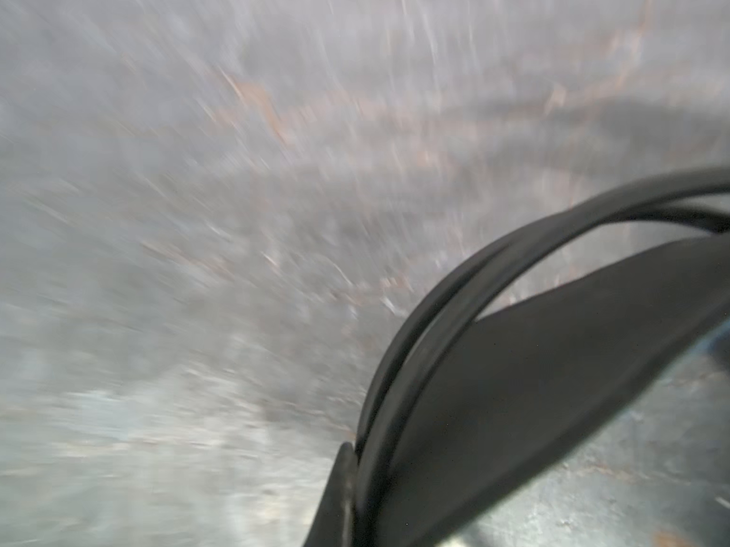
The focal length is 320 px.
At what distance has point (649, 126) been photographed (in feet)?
0.457

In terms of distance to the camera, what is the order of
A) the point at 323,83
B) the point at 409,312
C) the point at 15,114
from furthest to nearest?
1. the point at 15,114
2. the point at 323,83
3. the point at 409,312

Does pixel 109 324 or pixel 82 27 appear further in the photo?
pixel 82 27

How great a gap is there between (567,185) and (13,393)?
0.921 feet

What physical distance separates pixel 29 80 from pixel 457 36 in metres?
0.240

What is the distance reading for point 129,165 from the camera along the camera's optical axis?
0.555 ft

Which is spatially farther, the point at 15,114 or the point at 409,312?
the point at 15,114

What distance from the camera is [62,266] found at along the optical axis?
0.545ft

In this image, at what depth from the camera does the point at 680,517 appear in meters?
0.119

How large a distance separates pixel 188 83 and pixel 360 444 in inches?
7.38

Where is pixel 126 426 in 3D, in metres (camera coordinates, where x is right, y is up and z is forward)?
(-0.112, -0.067, 0.150)

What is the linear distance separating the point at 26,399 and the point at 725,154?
1.111 ft

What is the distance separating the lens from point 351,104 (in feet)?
0.519

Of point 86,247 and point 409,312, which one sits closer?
point 409,312

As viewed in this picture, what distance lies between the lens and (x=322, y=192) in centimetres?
15.4

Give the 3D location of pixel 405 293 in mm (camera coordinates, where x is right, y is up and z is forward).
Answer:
(18, -8, 143)

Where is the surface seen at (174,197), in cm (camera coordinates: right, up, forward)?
(-9.7, 3.6, 16.3)

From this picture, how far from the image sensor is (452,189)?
14.6 cm

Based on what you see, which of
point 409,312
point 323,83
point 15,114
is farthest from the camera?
point 15,114

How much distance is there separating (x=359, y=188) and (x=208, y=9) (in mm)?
131

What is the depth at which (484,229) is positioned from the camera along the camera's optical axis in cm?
14.2

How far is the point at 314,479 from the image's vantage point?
0.449 feet
